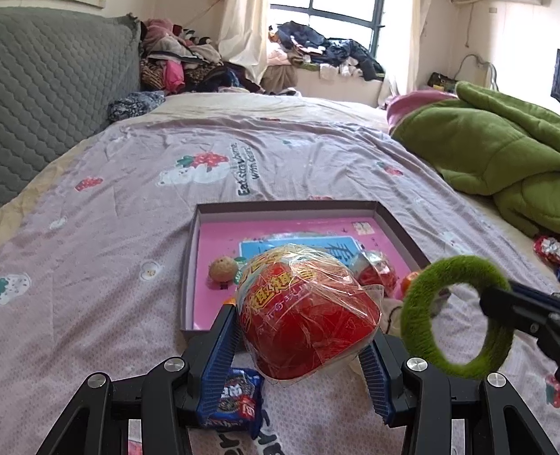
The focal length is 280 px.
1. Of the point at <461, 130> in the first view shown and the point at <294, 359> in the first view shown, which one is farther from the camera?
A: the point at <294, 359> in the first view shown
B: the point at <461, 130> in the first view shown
B
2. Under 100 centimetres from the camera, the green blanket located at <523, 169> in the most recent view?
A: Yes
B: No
A
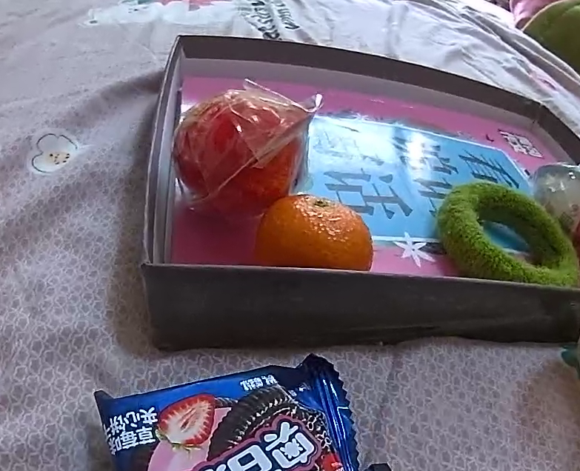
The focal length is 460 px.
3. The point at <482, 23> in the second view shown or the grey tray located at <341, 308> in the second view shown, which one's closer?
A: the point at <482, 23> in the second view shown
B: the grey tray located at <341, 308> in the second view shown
B
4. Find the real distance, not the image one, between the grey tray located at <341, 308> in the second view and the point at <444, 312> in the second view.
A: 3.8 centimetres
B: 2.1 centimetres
A
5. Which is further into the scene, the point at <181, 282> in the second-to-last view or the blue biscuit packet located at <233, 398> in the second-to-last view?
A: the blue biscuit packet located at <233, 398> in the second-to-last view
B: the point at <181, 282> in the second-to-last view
B
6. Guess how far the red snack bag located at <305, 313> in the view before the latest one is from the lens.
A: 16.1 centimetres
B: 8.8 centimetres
B
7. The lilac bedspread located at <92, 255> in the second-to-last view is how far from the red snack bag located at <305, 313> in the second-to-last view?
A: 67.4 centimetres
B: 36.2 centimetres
B
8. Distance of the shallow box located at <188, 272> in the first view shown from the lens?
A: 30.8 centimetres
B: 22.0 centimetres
A
